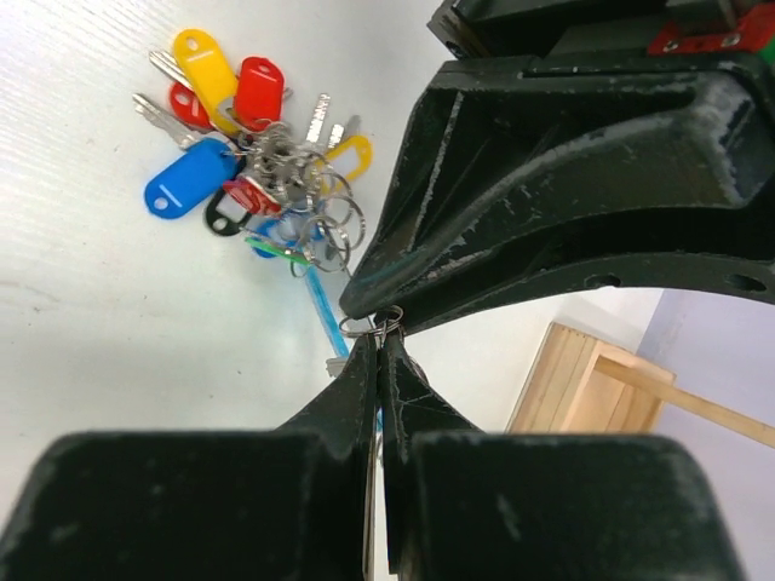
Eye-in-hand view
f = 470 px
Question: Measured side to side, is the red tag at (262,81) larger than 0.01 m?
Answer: Yes

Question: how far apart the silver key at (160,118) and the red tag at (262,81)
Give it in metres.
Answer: It comes to 0.051 m.

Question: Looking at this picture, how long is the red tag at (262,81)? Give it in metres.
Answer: Roughly 0.035 m.

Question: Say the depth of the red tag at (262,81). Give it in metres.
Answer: 0.229 m, roughly.

